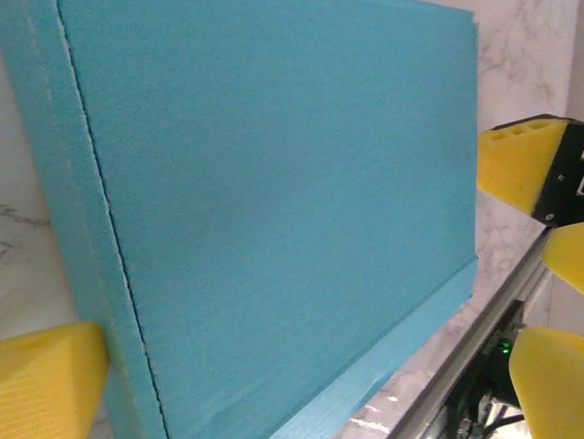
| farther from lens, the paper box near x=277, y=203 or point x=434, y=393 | Point x=434, y=393 |
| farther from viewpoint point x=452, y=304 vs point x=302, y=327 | Point x=452, y=304 |
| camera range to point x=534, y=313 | 57.0 centimeters |
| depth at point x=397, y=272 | 16.9 centimeters |
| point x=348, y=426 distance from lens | 22.9 centimeters |
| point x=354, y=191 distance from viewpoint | 14.2 centimeters |
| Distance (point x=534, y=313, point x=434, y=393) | 33.9 centimeters |
